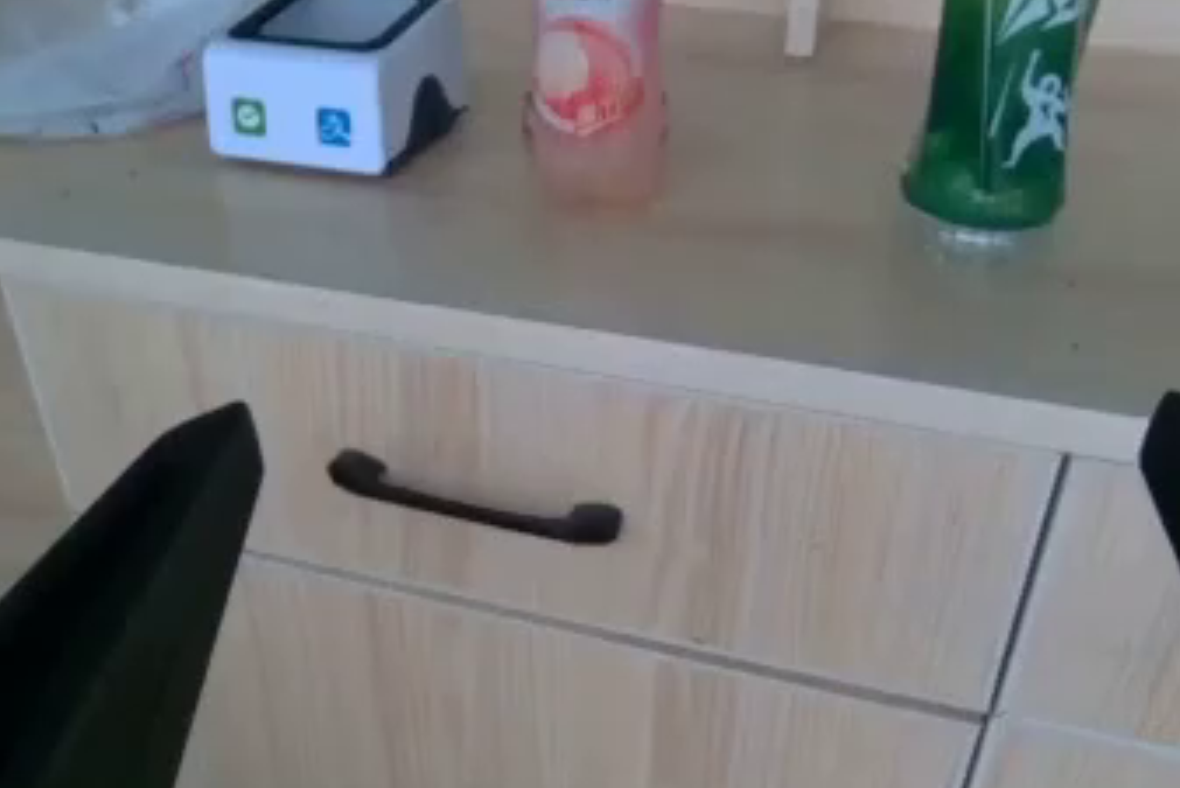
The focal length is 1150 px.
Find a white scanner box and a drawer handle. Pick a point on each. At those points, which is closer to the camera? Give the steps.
White scanner box: at (337, 68), depth ≈ 53.0 cm
Drawer handle: at (586, 530), depth ≈ 47.4 cm
Compare the depths: 47.4 < 53.0
Closer to the camera: drawer handle
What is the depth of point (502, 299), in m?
0.46
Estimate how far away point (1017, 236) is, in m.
0.47
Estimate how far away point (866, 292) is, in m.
0.47
